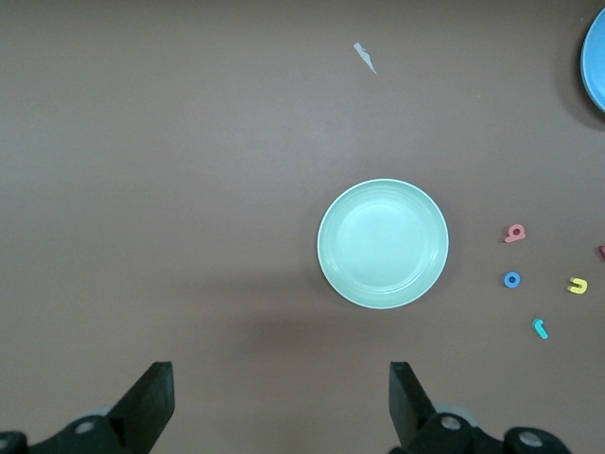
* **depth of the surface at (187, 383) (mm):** 598
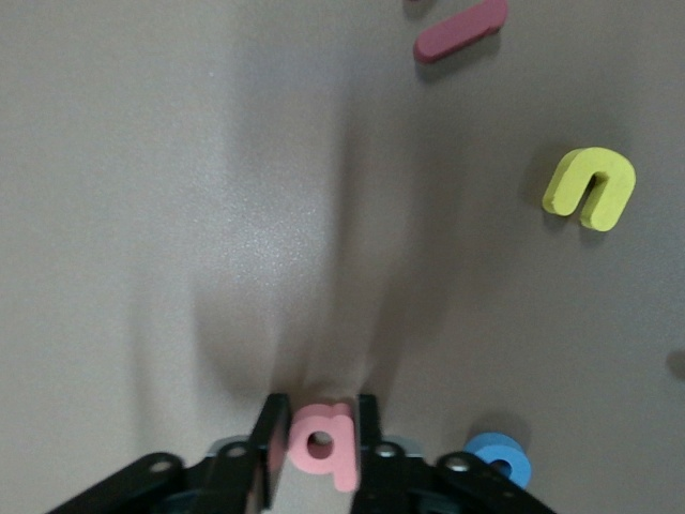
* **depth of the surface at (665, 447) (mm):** 157
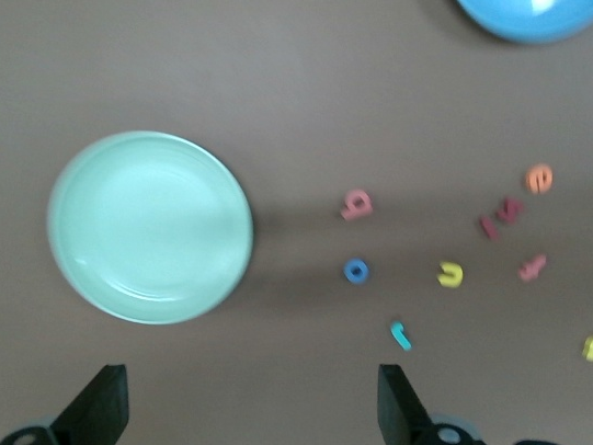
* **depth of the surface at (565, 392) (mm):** 527
